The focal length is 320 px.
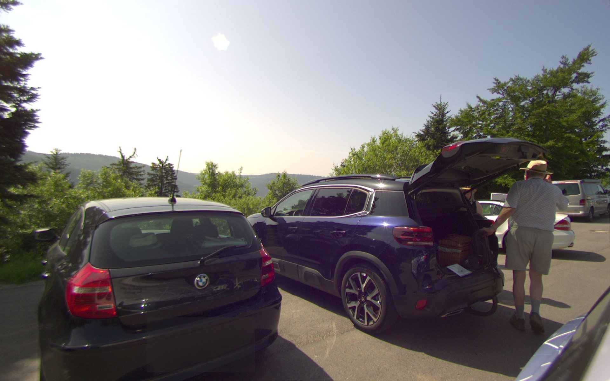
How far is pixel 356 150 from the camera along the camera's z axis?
22.0 metres

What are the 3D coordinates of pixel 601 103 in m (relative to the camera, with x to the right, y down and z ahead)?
(25.34, -6.79, 26.55)

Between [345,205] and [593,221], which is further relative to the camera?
[593,221]

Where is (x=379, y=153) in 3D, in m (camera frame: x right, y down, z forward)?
(5.13, -2.10, 20.66)

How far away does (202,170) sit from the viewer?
774 inches

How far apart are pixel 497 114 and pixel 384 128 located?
7.28 meters

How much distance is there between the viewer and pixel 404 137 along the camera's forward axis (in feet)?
74.7

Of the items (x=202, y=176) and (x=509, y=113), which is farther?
(x=509, y=113)

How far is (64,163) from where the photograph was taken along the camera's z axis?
69.4 feet

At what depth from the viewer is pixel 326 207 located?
4.29m

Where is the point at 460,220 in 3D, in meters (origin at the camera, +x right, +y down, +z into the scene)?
(2.01, 0.40, 3.97)

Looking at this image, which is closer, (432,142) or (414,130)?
(432,142)

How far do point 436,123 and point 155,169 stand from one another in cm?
5183

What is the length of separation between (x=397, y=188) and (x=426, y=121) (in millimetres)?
21127

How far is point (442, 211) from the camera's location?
379cm

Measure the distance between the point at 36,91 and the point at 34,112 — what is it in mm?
672

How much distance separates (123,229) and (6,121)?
8.38 m

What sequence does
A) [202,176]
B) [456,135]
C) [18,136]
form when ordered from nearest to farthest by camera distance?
[18,136]
[202,176]
[456,135]

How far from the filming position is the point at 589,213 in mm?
14708

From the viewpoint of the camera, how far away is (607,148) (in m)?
24.9

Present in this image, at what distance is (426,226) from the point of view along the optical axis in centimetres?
446

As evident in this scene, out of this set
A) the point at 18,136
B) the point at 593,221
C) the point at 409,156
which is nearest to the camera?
the point at 18,136

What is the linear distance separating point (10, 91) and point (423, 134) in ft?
75.7
